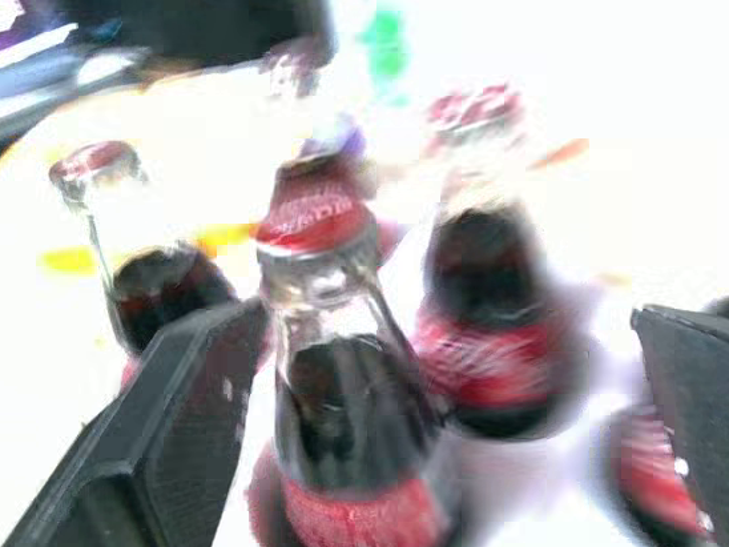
distance from camera to the spot at (458, 356) = 19.5 cm
measured depth of the spot at (717, 405) = 7.5 cm
camera proximity the spot at (323, 485) vs the spot at (609, 294) = the spot at (323, 485)
Euclidean the spot at (140, 385)–the spot at (458, 356) = 14.4 cm
the spot at (488, 419) depth value = 20.3 cm
range to the spot at (378, 308) = 13.8 cm
range to the spot at (140, 385) = 6.8 cm
